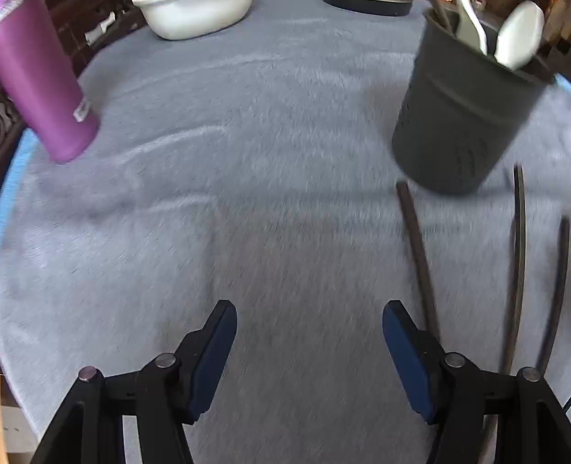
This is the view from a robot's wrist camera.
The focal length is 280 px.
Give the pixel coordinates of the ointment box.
Not in the image

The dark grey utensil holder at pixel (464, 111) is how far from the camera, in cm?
10.9 cm

